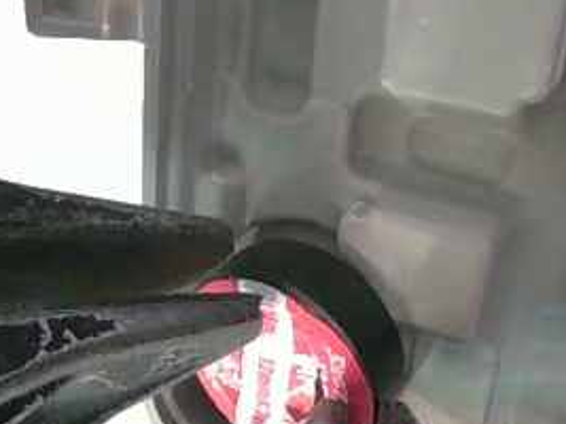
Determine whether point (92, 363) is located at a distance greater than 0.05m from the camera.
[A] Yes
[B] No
[A]
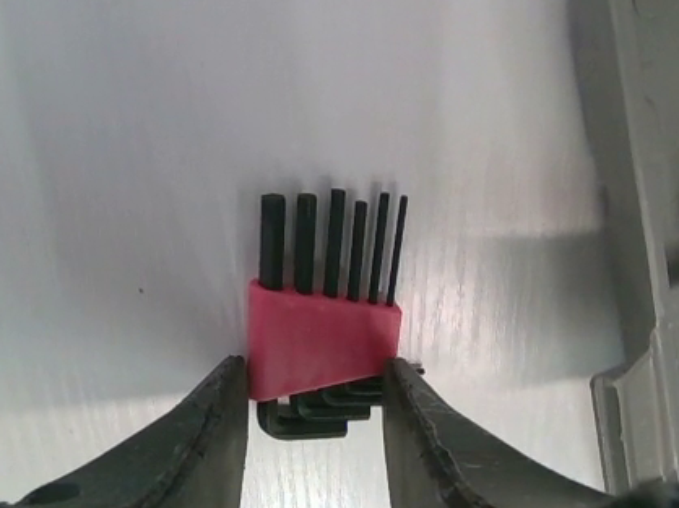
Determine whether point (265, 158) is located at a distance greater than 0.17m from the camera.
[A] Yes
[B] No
[B]
